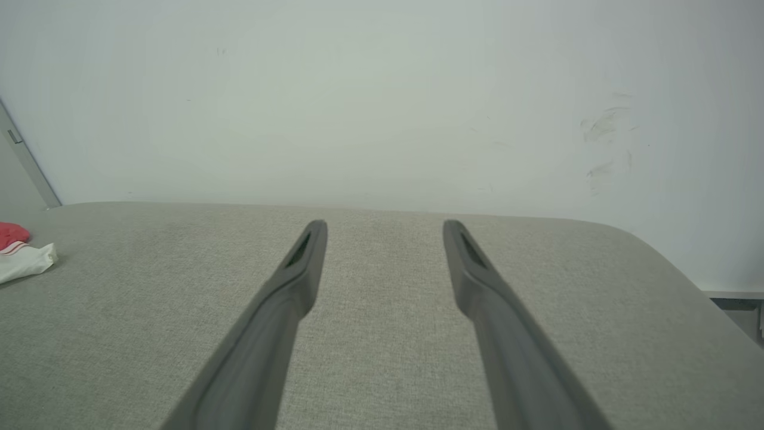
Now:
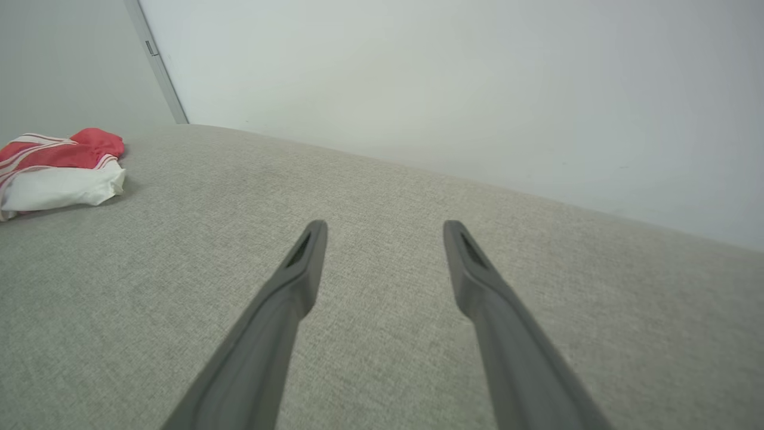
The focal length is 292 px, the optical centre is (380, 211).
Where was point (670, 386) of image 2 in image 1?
[395, 272]
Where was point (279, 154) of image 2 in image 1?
[178, 214]
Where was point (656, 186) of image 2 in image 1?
[436, 189]
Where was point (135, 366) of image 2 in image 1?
[124, 339]
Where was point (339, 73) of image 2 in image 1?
[216, 145]
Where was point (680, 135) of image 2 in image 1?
[437, 159]
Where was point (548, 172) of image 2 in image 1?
[378, 193]
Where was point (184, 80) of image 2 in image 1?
[54, 163]
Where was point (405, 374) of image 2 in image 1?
hidden
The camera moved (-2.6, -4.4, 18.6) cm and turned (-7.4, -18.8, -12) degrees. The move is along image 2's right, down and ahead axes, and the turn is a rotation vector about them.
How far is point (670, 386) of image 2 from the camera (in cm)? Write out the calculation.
Same point in image 1: (395, 272)
Lens distortion: too large to triangulate
Depth by eye ≈ 12.9 cm
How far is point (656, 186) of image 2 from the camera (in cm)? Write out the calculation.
Same point in image 1: (436, 189)
Lens distortion: too large to triangulate
Depth by eye ≈ 36.4 cm
